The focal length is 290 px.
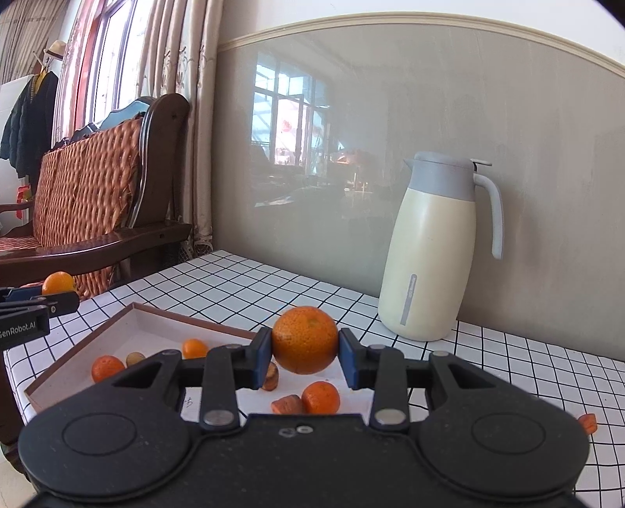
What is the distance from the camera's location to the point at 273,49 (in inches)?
21.20

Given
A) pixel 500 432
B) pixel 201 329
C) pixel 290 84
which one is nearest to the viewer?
pixel 500 432

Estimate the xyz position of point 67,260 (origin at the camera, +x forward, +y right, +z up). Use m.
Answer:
(0.413, -0.453, 0.012)

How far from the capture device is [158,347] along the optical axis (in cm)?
34.1

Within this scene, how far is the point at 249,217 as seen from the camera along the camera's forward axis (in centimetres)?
69.8

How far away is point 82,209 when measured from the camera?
73.3cm

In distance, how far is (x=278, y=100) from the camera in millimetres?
573

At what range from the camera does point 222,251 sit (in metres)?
0.714

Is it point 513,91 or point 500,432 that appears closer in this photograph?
point 500,432

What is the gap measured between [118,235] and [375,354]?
0.643m

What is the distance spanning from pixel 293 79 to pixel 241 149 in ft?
0.703

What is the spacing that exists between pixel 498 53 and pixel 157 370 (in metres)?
0.616

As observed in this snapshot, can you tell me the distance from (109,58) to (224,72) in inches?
63.42

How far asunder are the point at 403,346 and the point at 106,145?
36.27 inches

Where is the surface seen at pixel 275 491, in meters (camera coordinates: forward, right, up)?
(0.038, -0.005, -0.037)

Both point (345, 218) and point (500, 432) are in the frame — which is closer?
point (500, 432)

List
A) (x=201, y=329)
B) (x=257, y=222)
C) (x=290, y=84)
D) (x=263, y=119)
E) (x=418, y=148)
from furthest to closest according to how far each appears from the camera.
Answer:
1. (x=257, y=222)
2. (x=263, y=119)
3. (x=290, y=84)
4. (x=418, y=148)
5. (x=201, y=329)

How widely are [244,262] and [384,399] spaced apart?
61.8 cm

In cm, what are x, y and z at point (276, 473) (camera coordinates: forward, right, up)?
(4.2, -0.5, -3.7)

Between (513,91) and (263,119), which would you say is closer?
(513,91)

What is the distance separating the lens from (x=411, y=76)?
0.427 metres

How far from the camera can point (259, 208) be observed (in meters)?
0.677

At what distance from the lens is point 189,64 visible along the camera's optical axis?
0.580 metres
